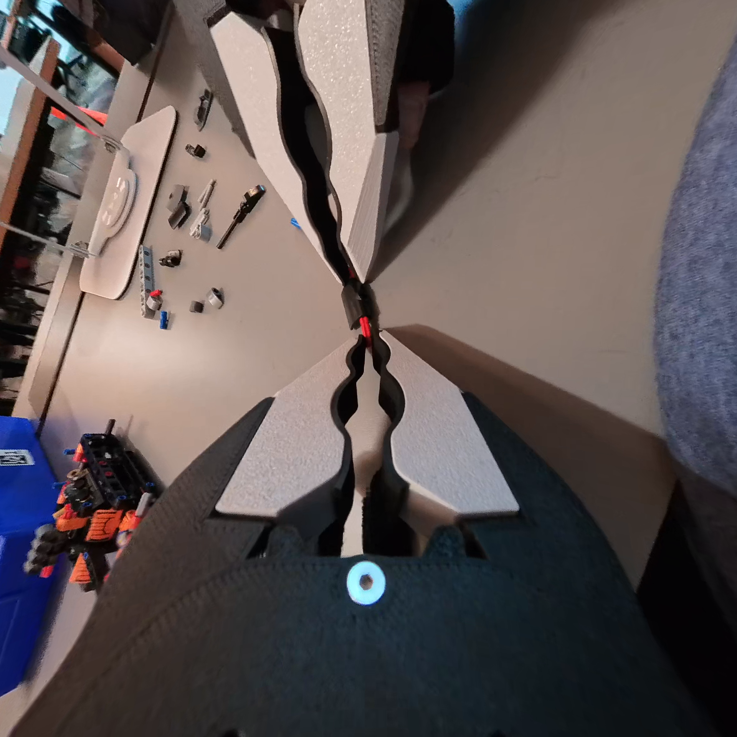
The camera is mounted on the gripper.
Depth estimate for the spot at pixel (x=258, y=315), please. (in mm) approx. 207 millimetres
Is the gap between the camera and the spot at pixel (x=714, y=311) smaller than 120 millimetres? yep
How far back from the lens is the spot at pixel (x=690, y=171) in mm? approx. 91 millimetres
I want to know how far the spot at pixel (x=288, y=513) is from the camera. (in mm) approx. 64 millimetres
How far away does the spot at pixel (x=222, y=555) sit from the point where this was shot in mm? approx. 56 millimetres
